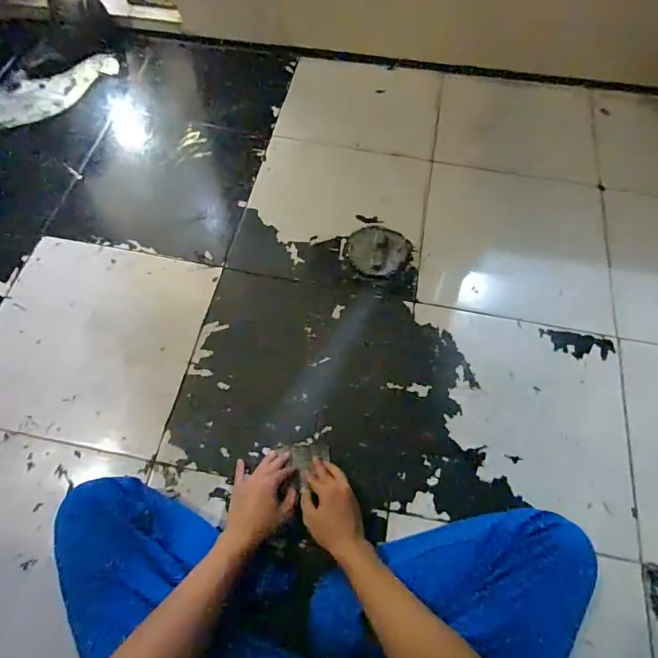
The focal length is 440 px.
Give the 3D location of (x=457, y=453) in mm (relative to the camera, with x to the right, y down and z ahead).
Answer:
(227, 220, 783)

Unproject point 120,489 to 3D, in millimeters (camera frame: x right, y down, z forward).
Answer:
(-301, 231, 641)

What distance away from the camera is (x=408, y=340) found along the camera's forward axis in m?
0.880

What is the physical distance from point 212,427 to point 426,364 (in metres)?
0.416

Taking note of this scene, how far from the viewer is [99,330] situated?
0.885 meters

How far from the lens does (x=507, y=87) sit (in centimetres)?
105.4

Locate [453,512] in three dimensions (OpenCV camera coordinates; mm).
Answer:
(207, 304, 736)

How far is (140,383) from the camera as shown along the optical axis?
2.759ft

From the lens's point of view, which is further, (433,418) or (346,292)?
(346,292)

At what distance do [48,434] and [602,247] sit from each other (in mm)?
1196

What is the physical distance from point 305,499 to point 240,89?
1138mm

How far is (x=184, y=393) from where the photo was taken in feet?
2.721

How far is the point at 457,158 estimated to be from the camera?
3.703 ft

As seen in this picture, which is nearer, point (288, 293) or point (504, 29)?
point (288, 293)

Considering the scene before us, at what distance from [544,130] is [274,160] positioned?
2.117 feet

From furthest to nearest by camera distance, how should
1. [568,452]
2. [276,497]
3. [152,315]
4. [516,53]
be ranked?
[516,53] → [152,315] → [568,452] → [276,497]

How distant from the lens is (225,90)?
1.291m

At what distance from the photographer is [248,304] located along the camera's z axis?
3.010ft

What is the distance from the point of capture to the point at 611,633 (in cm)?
67.0

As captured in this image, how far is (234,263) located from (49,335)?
15.40 inches

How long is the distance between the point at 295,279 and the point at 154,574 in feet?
1.910

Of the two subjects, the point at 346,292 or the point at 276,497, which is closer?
the point at 276,497

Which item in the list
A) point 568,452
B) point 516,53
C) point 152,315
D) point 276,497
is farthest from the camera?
point 516,53
